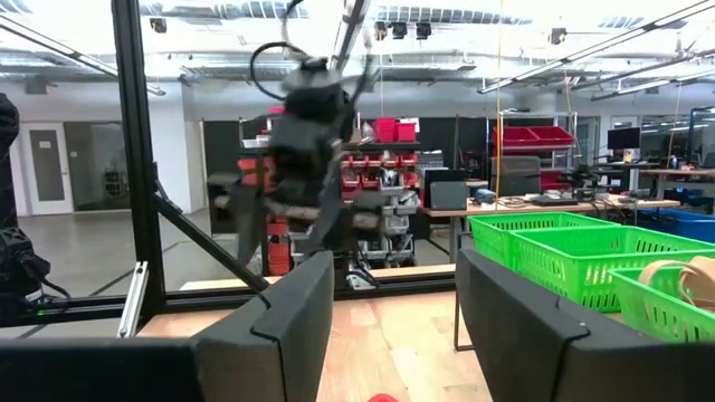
Robot, how far are your fingertips from the basket at pixel (564,257)? A rough figure will do. Answer: Approx. 27 cm
